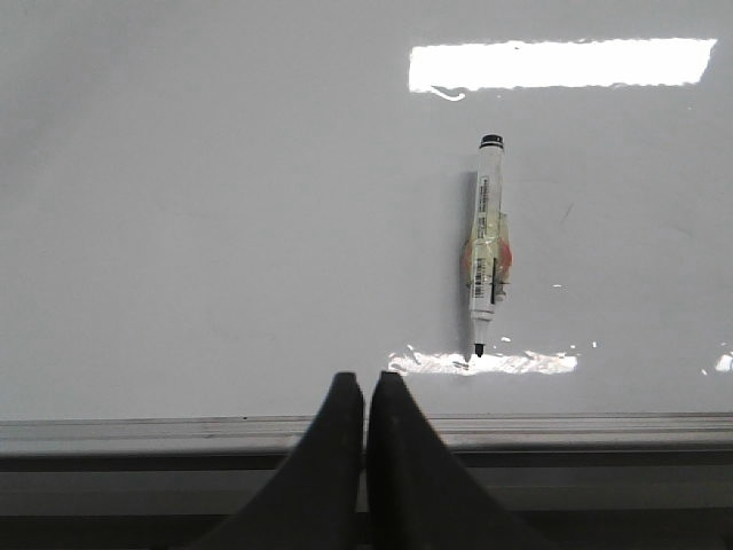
Give the depth of point (x=520, y=260) relative to the camera.
The distance between the lens and point (x=520, y=260) is 35.7 cm.
Could you check if point (x=253, y=518) is closer to the camera than 10 cm? Write 1 for yes and 0 for no.
1
Using depth, how far is point (x=641, y=392) from point (x=265, y=394)?
A straight line from point (x=641, y=392) to point (x=265, y=394) would be 22.2 cm long.
How long would a straight line from point (x=173, y=260) to point (x=253, y=518) be?
Going straight from point (x=173, y=260) to point (x=253, y=518) covers 30.6 cm.
Need depth of point (x=641, y=392) from the camera.
Looking through the camera, point (x=641, y=392) is about 33.7 cm away.
Would you say point (x=707, y=342) lies more than 20 cm from where the camera is? Write 1 for yes and 0 for no.
1
camera to point (x=77, y=481) distance pls
Looking through the camera, point (x=77, y=481) is about 34.2 cm away.
Distance of point (x=265, y=394) from the lens?
Measured from the camera, point (x=265, y=394) is 32.9 cm away.
